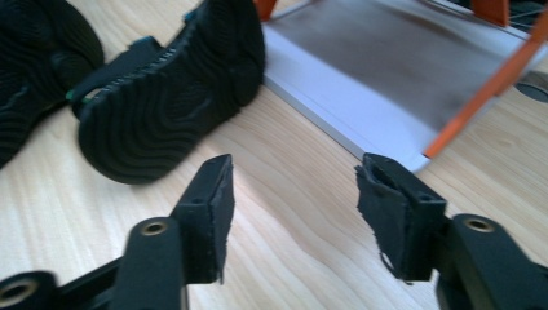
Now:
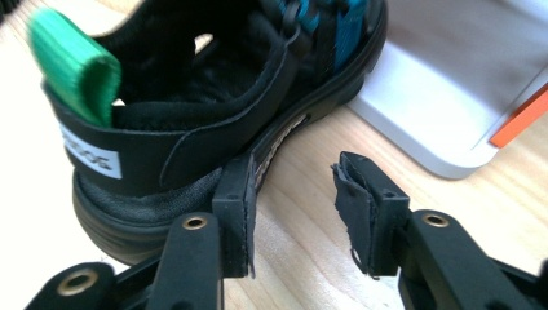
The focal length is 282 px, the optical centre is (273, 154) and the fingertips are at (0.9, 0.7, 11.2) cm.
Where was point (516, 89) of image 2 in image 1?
[453, 111]
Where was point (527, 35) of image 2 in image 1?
[473, 68]
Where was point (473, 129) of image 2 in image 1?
[412, 141]
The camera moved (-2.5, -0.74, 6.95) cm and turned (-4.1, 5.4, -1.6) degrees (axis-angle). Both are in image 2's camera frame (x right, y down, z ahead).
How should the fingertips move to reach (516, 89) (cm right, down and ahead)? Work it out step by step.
Same point in image 1: (453, 111)
Lens distortion: small
With the camera's turn undone = (453, 111) rotated by (4.1, -5.4, 1.6) degrees = (421, 97)
Disparity in x = 421 - 516 = -95 px
Pixels from centre = 421 - 273 = 148 px
Depth = (focal length × move right - pixels from centre × move ahead) / disparity = (282 × (-2.5) - 148 × 6.95) / (-95) = (-705 - 1028.6) / (-95) = -1733.6 / (-95) = 18.2 cm
Right of the camera ≈ 15.8 cm
Down from the camera ≈ -4.3 cm
Offset = (right, down, depth) - fingertips = (15.8, -4.3, 18.2) - (0.9, 0.7, 11.2) = (14.9, -5.0, 7.0) cm
Would closing now pinch that exact spot? no
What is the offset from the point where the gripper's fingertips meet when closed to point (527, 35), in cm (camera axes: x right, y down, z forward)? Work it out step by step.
Same point in image 1: (473, 68)
Lens distortion: small
With the camera's turn undone = (473, 68) rotated by (4.1, -5.4, 1.6) degrees = (442, 56)
Disparity in x = 442 - 527 = -85 px
Pixels from centre = 442 - 273 = 169 px
Depth = (focal length × move right - pixels from centre × move ahead) / disparity = (282 × (-2.5) - 169 × 6.95) / (-85) = (-705 - 1174.55) / (-85) = -1879.55 / (-85) = 22.1 cm
Right of the camera ≈ 20.1 cm
Down from the camera ≈ -9.4 cm
Offset = (right, down, depth) - fingertips = (20.1, -9.4, 22.1) - (0.9, 0.7, 11.2) = (19.2, -10.1, 10.9) cm
Would closing now pinch that exact spot? no
